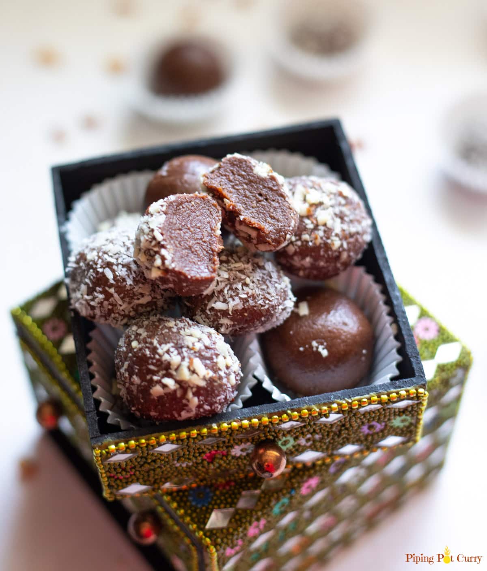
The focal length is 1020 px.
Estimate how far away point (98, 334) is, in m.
0.272
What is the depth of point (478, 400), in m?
0.330
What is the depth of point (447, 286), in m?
0.356
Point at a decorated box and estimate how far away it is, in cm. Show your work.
Pixel: (261, 411)
Endpoints: (152, 148), (295, 485)
Size in pixels = √((295 - 152)² + (485 - 148)²) = 366 px
True size ≈ 9.1 cm
Distance = focal length × true size / size in pixels = 1020 × 9.1 / 366 = 25.4 cm
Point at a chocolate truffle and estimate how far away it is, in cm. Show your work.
Pixel: (175, 368)
Endpoints: (116, 356), (238, 383)
Size in pixels = √((238 - 116)² + (383 - 356)²) = 125 px
True size ≈ 2.9 cm
Distance = focal length × true size / size in pixels = 1020 × 2.9 / 125 = 23.7 cm
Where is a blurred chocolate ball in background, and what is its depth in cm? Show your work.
Pixel: (187, 69)
Endpoints: (151, 76), (222, 61)
Size in pixels = √((222 - 151)² + (76 - 61)²) = 73 px
True size ≈ 2.7 cm
Distance = focal length × true size / size in pixels = 1020 × 2.7 / 73 = 37.7 cm
